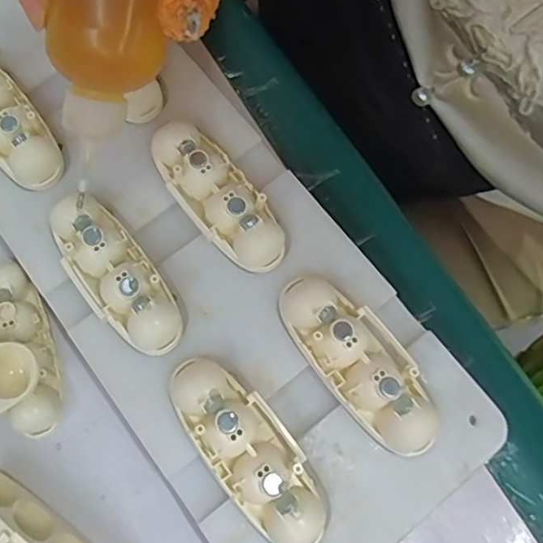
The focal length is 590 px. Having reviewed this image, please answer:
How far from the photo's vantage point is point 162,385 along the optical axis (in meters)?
0.196

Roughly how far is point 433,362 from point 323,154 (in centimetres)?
9.2

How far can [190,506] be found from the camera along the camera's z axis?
19.3 cm

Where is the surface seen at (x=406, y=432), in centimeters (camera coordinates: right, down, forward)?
(3.9, 4.7, 19.2)

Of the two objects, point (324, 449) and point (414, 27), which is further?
point (414, 27)

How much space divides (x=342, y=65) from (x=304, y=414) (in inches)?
7.86

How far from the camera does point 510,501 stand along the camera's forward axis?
0.225 m

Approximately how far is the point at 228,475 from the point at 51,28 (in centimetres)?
14.5

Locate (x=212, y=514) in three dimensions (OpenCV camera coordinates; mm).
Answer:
(-20, 76, 193)

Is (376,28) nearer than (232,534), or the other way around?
(232,534)

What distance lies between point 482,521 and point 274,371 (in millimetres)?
87

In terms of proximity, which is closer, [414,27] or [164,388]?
[164,388]

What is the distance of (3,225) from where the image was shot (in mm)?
202

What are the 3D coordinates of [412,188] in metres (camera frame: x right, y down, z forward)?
(0.084, -0.052, 0.371)

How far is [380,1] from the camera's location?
1.012 ft

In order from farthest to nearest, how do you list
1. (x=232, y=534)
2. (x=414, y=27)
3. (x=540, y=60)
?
1. (x=414, y=27)
2. (x=540, y=60)
3. (x=232, y=534)

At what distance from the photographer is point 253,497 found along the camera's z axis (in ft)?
0.610

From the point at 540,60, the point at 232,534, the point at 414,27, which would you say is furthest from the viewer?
the point at 414,27

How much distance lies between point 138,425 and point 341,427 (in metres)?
0.065

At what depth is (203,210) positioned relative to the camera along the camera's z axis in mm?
210

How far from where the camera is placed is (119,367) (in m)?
0.195

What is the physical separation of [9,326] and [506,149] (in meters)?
0.247

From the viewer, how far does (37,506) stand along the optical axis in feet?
0.643
